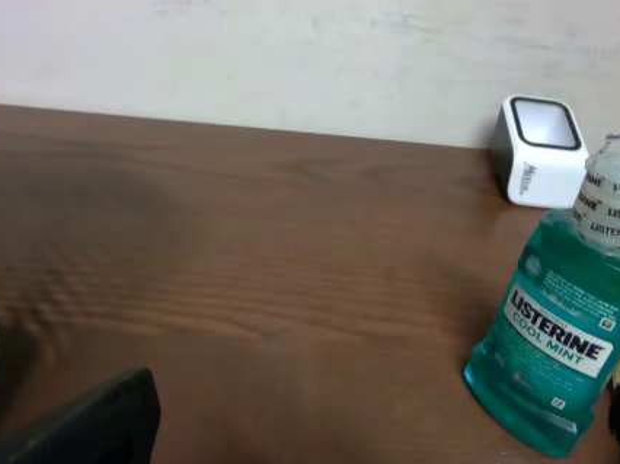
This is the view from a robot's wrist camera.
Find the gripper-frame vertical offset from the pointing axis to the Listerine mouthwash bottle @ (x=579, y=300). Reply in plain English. It's 56 millimetres down.
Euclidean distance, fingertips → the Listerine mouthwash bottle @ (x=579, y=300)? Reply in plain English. Something like 157 millimetres.
